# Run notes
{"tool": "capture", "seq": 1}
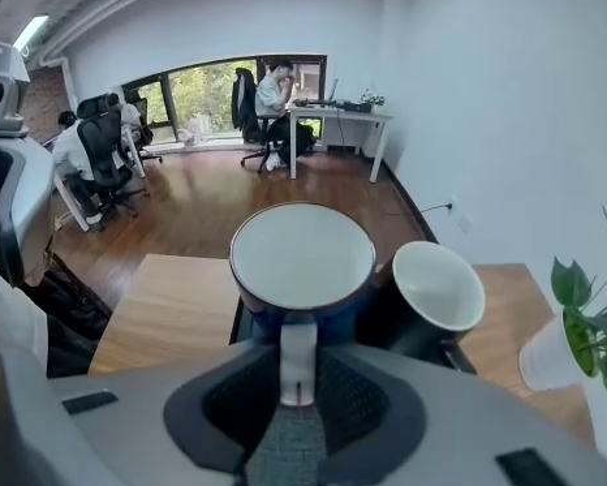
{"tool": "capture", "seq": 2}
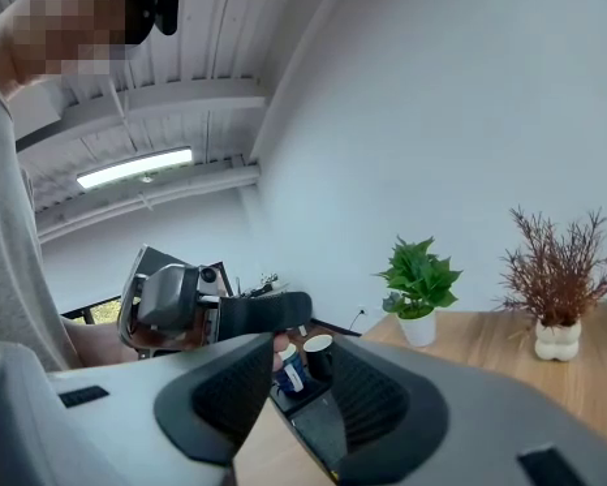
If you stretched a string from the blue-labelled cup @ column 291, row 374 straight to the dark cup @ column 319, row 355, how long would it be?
The actual distance between the blue-labelled cup @ column 291, row 374 and the dark cup @ column 319, row 355 is close to 79 millimetres.
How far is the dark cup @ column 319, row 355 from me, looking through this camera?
From where the picture was taken, the dark cup @ column 319, row 355 is about 393 millimetres away.
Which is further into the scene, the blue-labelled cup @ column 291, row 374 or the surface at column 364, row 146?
Between the blue-labelled cup @ column 291, row 374 and the surface at column 364, row 146, the one lying at greater depth is the surface at column 364, row 146.
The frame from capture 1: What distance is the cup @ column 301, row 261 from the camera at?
The cup @ column 301, row 261 has a depth from the camera of 105 millimetres.
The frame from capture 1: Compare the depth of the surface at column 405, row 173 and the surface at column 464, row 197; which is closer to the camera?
Of the surface at column 405, row 173 and the surface at column 464, row 197, the camera is closer to the surface at column 464, row 197.
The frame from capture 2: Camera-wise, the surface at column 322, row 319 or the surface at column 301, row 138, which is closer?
Comparing the surface at column 322, row 319 and the surface at column 301, row 138, the smaller distance from the camera belongs to the surface at column 301, row 138.
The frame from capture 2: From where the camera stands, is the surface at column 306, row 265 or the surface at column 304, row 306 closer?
The nearer to the camera, of the surface at column 306, row 265 and the surface at column 304, row 306, is the surface at column 304, row 306.
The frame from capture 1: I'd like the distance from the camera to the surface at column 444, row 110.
The camera sees the surface at column 444, row 110 at a depth of 1187 millimetres.
